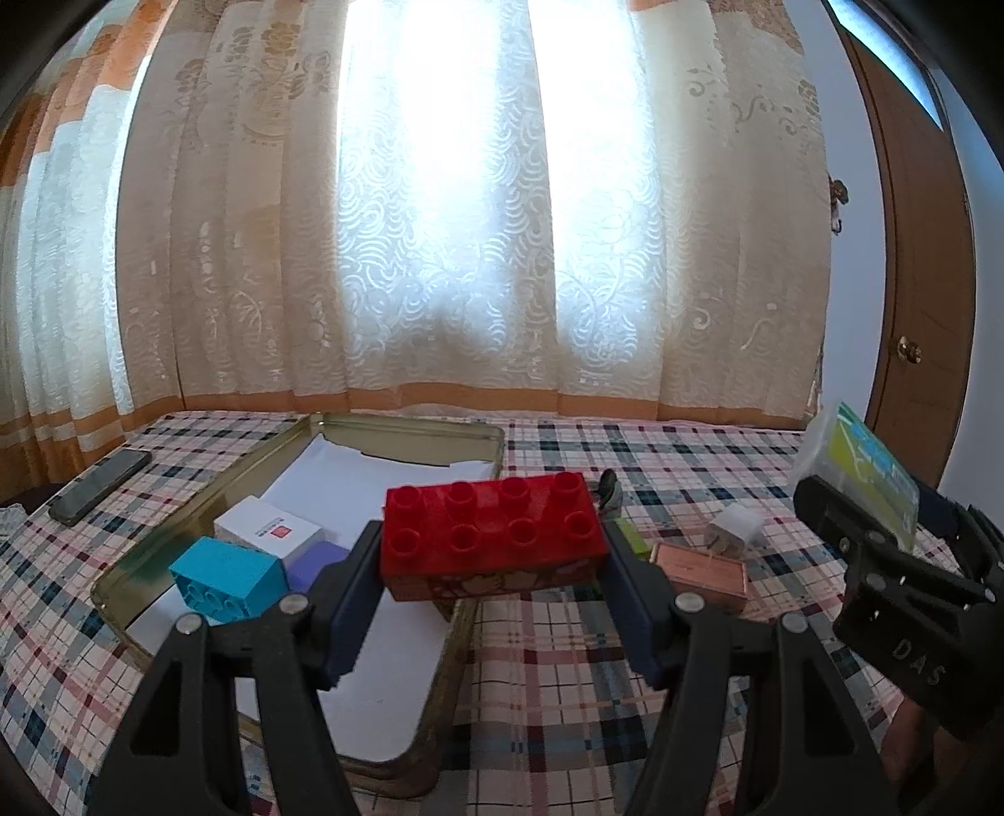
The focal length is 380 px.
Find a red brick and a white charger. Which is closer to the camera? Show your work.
Red brick: pixel (493, 534), depth ≈ 9.9 cm
White charger: pixel (735, 528), depth ≈ 24.5 cm
Compare the depths: 9.9 < 24.5
Closer to the camera: red brick
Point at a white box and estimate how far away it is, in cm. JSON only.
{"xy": [267, 534], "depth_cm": 20.7}
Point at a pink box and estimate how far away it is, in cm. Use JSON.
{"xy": [700, 569], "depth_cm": 21.4}
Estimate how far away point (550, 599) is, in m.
0.217
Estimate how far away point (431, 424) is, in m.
0.353
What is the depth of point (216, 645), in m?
0.058
